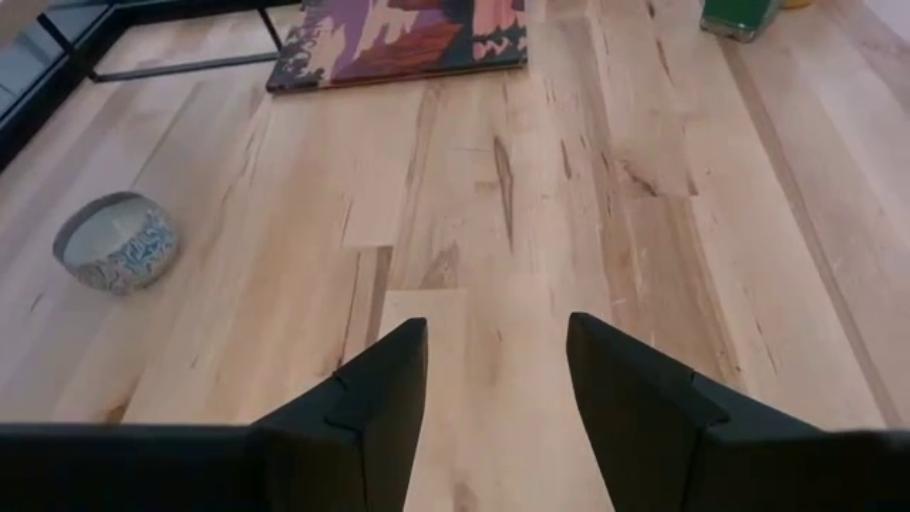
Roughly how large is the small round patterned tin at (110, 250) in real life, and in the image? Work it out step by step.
Real span ≈ 5.8 cm
Edge pixels: (81, 280), (156, 205)
Span in the image = √((156 - 81)² + (280 - 205)²) = 106 px
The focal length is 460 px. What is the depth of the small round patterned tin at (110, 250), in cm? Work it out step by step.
Depth = focal length · real span / span in the image = 460 · 5.8 / 106 = 25.2 cm
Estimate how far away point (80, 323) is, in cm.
27.7
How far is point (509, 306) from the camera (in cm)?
24.1
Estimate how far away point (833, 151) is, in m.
0.266
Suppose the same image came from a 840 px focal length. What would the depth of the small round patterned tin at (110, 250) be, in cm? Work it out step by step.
Depth = focal length · real span / span in the image = 840 · 5.8 / 106 = 46.0 cm
